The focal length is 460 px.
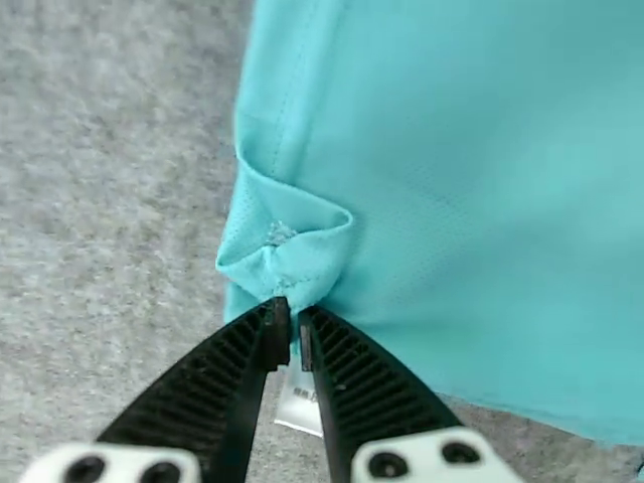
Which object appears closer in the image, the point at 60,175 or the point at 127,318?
the point at 60,175

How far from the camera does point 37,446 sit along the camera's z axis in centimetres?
20.2

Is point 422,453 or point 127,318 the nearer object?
point 422,453

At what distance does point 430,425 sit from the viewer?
85 mm

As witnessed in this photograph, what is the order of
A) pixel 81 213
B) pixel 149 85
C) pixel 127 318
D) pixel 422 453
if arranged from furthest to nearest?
pixel 127 318 > pixel 81 213 > pixel 149 85 > pixel 422 453

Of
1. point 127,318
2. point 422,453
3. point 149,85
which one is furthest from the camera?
point 127,318

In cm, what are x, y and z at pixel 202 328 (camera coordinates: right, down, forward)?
(-3.7, 3.1, 15.9)

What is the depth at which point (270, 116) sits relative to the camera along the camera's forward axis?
11.3 cm

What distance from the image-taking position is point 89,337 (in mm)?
163

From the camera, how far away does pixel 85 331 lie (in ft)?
0.529

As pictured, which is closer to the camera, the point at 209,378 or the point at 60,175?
the point at 209,378

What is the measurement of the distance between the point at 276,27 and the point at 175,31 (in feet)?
0.080

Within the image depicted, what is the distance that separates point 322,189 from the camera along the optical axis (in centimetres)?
12.2

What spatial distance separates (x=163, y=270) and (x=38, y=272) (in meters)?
0.040

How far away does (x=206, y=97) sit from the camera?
0.379 ft

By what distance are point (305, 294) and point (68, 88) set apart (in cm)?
8.2

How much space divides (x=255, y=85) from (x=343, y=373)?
0.070 m

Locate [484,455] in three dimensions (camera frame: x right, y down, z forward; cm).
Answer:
(2.7, 3.4, 7.2)

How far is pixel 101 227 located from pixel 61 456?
0.079 meters

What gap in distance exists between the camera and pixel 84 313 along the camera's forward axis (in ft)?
0.514

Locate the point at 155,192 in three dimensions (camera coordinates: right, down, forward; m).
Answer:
(-0.044, -0.013, 0.131)

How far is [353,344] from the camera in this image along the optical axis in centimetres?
11.1

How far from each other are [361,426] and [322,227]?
0.185 feet
